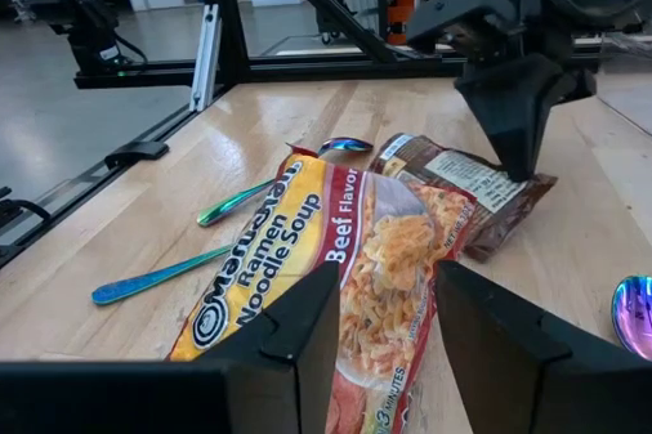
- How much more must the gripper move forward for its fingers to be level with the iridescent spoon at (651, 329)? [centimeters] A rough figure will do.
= 6
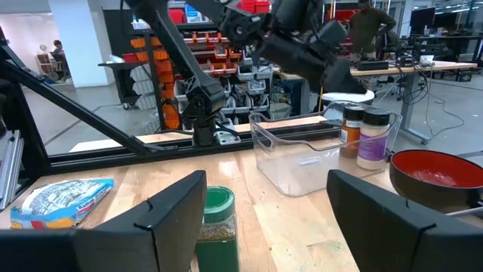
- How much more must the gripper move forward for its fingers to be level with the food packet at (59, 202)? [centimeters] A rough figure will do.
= 21
